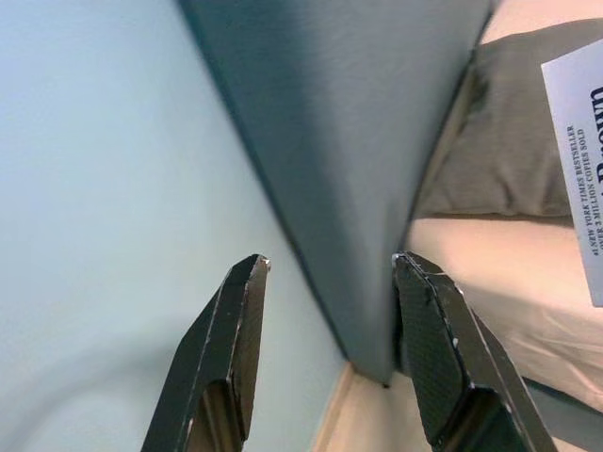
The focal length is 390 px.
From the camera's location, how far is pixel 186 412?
63 millimetres

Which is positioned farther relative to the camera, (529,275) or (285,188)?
(529,275)

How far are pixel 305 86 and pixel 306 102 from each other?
0.014 m

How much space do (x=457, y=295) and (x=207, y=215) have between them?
0.820 feet

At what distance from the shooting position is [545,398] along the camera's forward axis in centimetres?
56.4

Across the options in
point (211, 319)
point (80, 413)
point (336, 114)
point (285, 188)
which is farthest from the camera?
point (285, 188)

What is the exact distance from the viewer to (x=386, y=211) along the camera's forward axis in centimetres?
43.9

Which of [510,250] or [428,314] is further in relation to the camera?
[510,250]

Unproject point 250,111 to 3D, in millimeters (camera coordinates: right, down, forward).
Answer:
(-42, -89, 298)

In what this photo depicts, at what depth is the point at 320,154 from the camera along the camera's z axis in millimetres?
312

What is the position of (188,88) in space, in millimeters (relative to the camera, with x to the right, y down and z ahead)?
(-81, -97, 270)

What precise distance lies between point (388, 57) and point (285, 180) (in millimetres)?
144

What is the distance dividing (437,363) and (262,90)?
0.242 metres

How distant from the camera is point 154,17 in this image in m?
0.237

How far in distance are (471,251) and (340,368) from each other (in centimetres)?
39.9

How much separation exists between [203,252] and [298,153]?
0.111 metres

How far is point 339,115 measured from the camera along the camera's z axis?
288 millimetres

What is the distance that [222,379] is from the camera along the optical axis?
0.068m

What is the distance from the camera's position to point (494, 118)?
0.512 m

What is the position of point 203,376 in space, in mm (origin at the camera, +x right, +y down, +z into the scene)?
(-18, 26, 69)

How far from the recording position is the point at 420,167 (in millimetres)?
533

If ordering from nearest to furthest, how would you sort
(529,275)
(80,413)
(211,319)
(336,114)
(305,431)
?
(211,319), (80,413), (336,114), (529,275), (305,431)

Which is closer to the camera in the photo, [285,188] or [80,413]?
[80,413]
